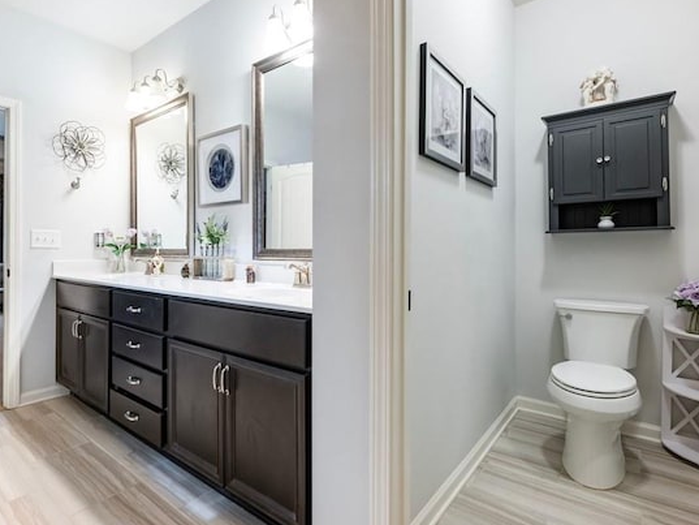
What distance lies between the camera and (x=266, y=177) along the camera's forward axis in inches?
81.1

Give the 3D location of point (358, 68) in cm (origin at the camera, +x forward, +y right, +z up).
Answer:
(96, 2, 50)

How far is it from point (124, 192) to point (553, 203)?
304 cm

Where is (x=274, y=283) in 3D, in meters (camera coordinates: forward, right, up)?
(2.02, -0.41, -0.11)

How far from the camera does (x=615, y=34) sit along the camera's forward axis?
6.84 ft

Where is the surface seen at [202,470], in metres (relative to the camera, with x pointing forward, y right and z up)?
(1.50, -0.59, -0.82)

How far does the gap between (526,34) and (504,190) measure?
1.03m

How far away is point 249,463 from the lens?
134cm

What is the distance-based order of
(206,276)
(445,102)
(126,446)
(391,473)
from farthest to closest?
1. (206,276)
2. (126,446)
3. (445,102)
4. (391,473)

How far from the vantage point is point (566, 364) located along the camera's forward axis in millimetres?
1924

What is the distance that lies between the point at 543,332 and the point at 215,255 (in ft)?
6.68

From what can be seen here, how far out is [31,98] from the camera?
2.34 metres

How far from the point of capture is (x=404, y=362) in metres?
1.01

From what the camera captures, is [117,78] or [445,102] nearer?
[445,102]

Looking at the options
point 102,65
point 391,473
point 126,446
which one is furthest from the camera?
point 102,65

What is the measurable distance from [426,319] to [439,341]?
6.0 inches

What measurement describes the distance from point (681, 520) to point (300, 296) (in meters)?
1.64

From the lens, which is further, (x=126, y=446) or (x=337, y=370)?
(x=126, y=446)

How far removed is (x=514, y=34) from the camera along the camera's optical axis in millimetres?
2359

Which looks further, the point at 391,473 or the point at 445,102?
the point at 445,102

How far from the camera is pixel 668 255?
6.64 ft

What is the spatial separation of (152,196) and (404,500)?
2.61m

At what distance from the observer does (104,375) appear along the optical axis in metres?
2.01
